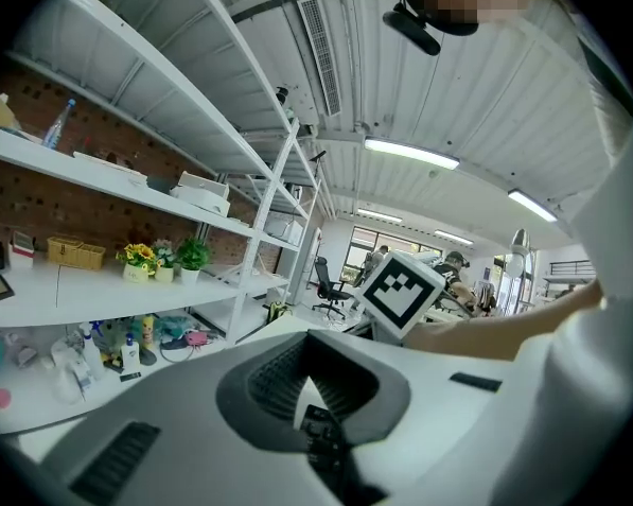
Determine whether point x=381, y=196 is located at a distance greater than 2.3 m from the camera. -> Yes.
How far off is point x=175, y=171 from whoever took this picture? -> Roughly 0.85 m.
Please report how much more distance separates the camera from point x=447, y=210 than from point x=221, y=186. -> Roughly 2.72 m.
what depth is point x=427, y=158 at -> Roughly 1.65 m.
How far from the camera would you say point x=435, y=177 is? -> Roughly 2.51 m.
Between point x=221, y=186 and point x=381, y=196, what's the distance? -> Roughly 4.23 m.
